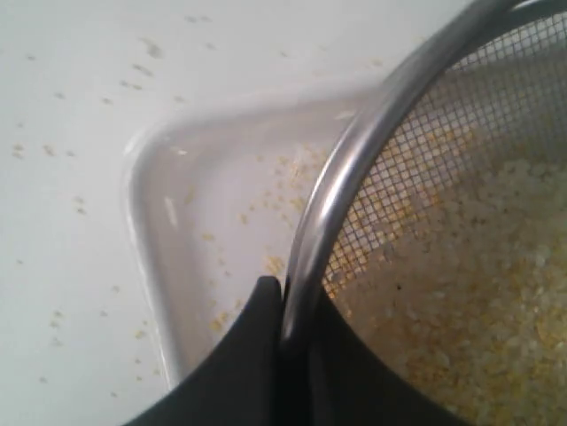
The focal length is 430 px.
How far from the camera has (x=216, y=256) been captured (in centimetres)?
15.9

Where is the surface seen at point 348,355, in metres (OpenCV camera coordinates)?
(0.012, 0.029, 0.079)

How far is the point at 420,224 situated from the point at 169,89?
99 mm

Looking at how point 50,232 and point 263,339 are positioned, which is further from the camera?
point 50,232

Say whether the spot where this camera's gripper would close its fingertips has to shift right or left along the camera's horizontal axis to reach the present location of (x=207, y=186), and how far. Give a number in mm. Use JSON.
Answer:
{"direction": "left", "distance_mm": 28}

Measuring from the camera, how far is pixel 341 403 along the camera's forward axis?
0.064 m

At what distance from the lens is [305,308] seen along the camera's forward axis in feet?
0.309

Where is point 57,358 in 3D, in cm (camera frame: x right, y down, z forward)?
(-8.3, 6.1, 16.2)

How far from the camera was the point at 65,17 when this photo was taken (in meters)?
0.144

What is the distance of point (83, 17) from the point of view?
0.475ft

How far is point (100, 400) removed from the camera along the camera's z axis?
6.55 inches

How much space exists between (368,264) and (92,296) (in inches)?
3.95

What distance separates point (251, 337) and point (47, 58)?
0.119 meters

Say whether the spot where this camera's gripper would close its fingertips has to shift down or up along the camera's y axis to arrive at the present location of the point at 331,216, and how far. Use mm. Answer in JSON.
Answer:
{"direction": "up", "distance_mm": 27}

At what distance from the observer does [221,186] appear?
0.155m

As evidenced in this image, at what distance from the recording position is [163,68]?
0.149 meters

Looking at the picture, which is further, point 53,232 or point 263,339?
point 53,232

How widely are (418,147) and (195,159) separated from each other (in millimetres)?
78

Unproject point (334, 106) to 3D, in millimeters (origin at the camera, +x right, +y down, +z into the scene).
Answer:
(18, -30, 149)

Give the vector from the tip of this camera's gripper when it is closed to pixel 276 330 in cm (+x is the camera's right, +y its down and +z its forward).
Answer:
(-0.3, -0.4, -3.1)

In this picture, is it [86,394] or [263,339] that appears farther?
[86,394]

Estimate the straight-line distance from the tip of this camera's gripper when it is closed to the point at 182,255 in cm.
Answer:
5.3

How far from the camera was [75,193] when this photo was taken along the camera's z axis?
0.503 feet

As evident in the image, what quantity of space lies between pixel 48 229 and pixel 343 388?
0.127 meters
